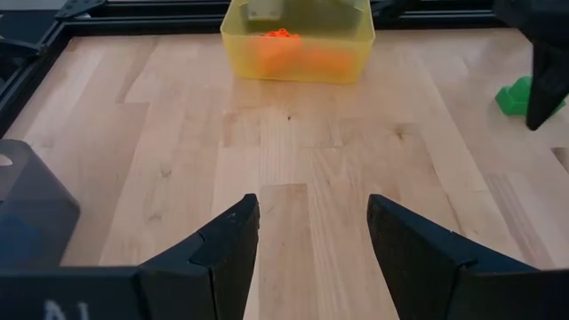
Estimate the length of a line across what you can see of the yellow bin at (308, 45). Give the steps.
Real size ≈ 17.4 cm
Edge pixels: (223, 41), (372, 41)
Size in pixels = 372 - 223 = 149 px
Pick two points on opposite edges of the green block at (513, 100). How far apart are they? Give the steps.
Real size ≈ 3.6 cm
Edge pixels: (513, 84), (513, 115)
Size in pixels = 115 - 84 = 31 px
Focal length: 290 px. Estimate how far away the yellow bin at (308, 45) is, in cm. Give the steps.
Distance from the camera = focal length * real size / size in pixels = 290 * 17.4 / 149 = 33.9 cm
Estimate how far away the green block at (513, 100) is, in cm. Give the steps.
Distance from the camera = focal length * real size / size in pixels = 290 * 3.6 / 31 = 33.7 cm
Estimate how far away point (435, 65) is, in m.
0.408
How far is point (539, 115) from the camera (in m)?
0.229
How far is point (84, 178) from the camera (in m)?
0.297
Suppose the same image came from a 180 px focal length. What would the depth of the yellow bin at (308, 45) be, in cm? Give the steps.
Distance from the camera = focal length * real size / size in pixels = 180 * 17.4 / 149 = 21.0 cm
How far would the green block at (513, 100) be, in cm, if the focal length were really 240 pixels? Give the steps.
Distance from the camera = focal length * real size / size in pixels = 240 * 3.6 / 31 = 27.9 cm
